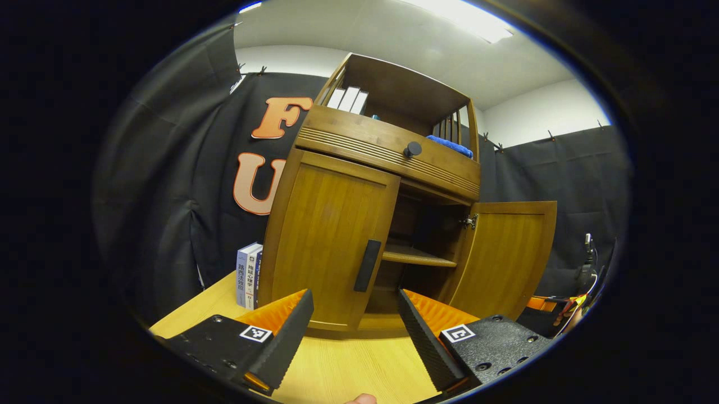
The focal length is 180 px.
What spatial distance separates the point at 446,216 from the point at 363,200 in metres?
0.364

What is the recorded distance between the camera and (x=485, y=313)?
11.04 inches

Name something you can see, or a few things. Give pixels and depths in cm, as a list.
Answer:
- drawer knob (413, 150): 39.3 cm
- black vertical handle (367, 265): 38.6 cm
- blue cloth (449, 145): 48.4 cm
- wooden shoe cabinet (359, 146): 40.8 cm

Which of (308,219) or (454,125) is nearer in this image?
(308,219)

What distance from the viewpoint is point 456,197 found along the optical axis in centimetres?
46.5

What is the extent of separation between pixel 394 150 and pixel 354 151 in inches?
4.05

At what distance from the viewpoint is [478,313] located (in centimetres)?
30.0

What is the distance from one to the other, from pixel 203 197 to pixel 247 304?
2.055 ft

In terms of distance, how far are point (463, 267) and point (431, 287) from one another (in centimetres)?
17.5

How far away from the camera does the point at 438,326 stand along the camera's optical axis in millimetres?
77

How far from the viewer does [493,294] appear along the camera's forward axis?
0.961 ft

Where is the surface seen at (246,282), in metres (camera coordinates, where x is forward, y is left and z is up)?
(0.443, 0.352, -0.281)

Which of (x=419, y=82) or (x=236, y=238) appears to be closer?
(x=419, y=82)

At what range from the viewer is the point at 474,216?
44.9 centimetres

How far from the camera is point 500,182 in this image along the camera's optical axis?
97.9cm

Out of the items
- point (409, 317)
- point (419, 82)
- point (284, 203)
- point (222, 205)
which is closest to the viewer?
point (409, 317)

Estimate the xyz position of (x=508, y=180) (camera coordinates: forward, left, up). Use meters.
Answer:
(0.932, -1.075, 0.195)

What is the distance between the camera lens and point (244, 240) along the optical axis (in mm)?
762
